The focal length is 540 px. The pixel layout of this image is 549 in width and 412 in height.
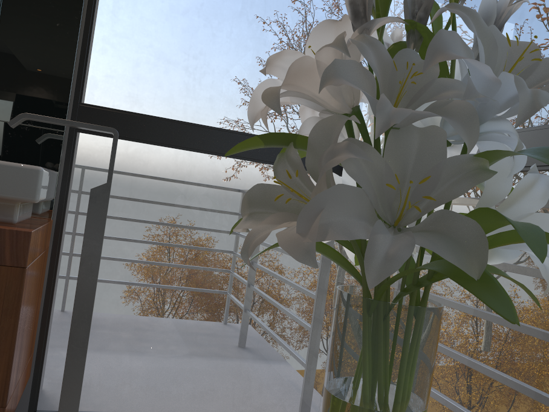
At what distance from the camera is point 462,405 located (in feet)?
158

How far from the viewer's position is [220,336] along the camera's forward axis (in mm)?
7539

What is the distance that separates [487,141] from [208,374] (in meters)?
6.30

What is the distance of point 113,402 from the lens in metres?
5.74

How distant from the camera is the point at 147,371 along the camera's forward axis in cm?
634

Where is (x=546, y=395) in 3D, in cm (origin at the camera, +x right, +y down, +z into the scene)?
(226, 158, 450)

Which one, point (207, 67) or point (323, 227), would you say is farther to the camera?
point (207, 67)

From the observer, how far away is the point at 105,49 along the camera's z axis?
3.85 metres

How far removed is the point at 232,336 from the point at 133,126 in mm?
5903

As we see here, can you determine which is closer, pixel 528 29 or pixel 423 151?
pixel 423 151

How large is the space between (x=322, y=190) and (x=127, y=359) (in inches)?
261

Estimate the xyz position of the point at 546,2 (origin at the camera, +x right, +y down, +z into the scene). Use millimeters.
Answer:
(1604, -1196, 3179)

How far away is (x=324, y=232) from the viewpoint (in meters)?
0.56

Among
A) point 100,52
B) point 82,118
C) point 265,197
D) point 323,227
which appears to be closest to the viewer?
point 323,227

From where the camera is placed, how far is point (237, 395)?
6.57 meters

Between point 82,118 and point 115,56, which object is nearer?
point 82,118

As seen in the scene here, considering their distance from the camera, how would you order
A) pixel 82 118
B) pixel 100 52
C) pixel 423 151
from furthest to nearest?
pixel 100 52 > pixel 82 118 > pixel 423 151

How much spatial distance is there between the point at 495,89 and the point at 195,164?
3.75 metres

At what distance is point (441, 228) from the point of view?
22.9 inches

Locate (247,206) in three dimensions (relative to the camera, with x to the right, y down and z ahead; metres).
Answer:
(-0.04, 0.00, 0.70)

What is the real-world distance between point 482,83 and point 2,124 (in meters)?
1.45

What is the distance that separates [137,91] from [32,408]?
2859mm

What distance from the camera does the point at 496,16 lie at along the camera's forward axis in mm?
705
